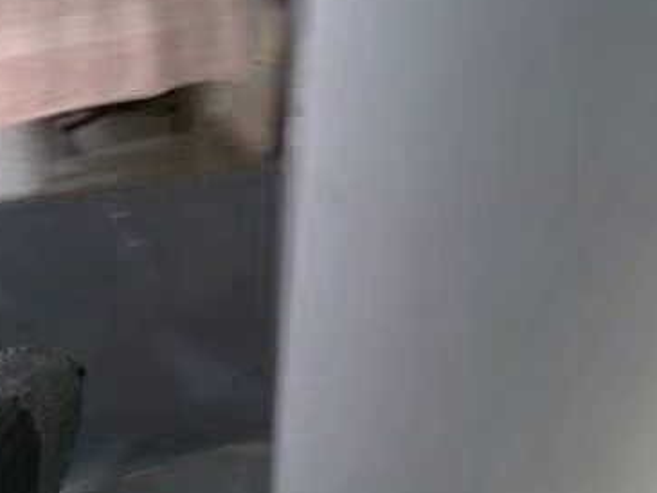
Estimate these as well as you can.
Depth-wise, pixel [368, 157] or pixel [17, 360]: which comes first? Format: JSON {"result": "pixel [368, 157]"}
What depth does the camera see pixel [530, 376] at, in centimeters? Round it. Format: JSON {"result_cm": 5}
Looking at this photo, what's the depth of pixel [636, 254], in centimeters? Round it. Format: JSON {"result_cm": 4}
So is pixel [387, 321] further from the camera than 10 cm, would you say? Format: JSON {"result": false}
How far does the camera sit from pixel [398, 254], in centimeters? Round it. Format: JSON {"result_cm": 4}
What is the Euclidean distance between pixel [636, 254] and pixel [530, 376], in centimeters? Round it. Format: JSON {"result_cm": 1}
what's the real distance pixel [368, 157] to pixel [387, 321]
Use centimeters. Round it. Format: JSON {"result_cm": 1}
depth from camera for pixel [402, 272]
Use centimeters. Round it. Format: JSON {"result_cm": 5}
